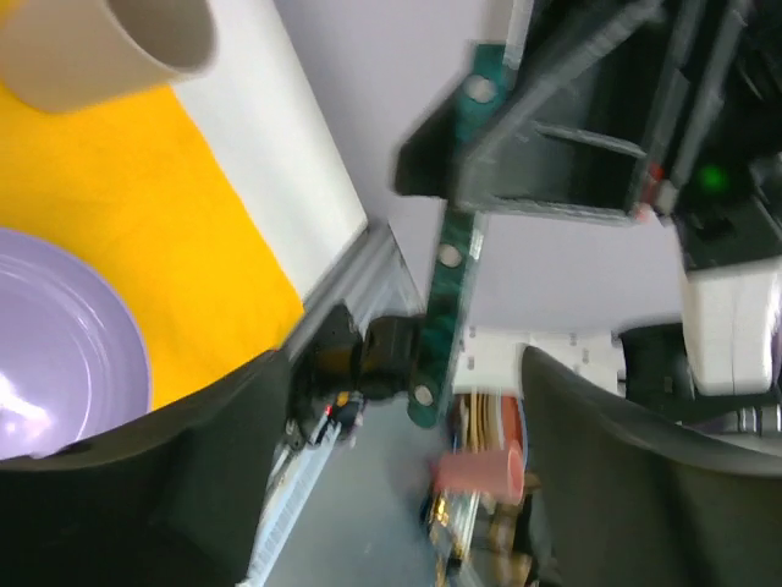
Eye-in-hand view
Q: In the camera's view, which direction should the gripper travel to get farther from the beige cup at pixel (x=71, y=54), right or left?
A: Right
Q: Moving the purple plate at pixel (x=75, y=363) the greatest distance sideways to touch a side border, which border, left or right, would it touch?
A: Right
